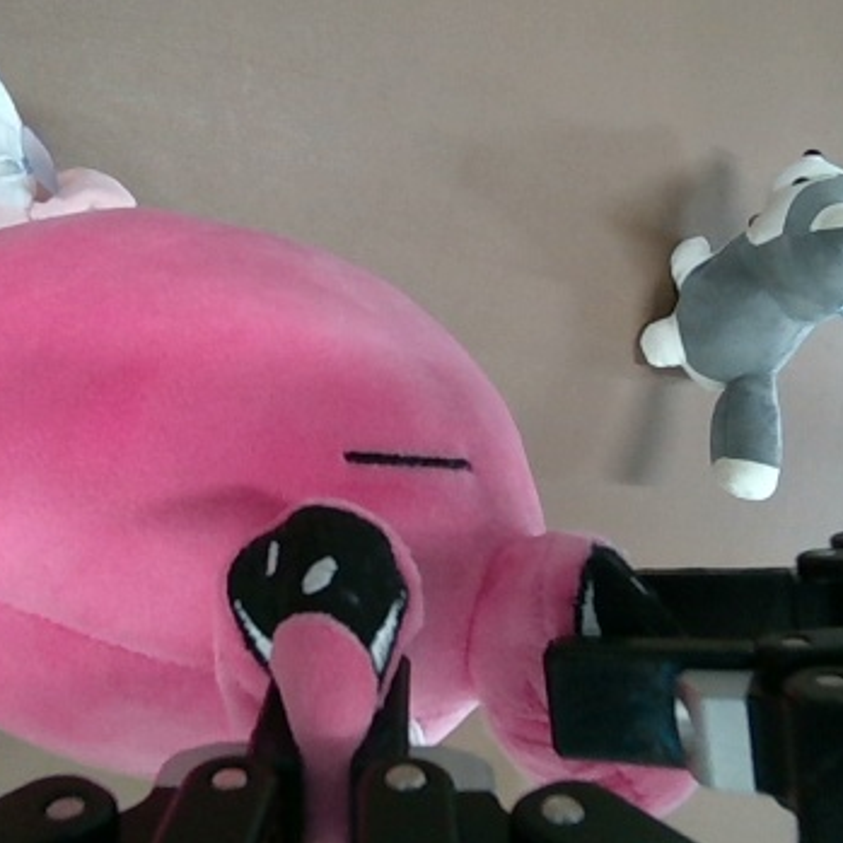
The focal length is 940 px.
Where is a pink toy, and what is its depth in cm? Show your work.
Location: (141, 464)
Opposite edges: (147, 772), (401, 294)
Apparent size = √((401 − 147)² + (772 − 294)²) = 541 px
Physical size ≈ 11.4 cm
Distance from the camera = focal length × physical size ÷ apparent size = 940 × 11.4 ÷ 541 = 19.8 cm
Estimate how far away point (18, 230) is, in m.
0.211
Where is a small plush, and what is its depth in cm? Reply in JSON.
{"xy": [834, 242], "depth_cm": 65.6}
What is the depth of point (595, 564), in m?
0.190
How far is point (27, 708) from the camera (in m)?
0.178
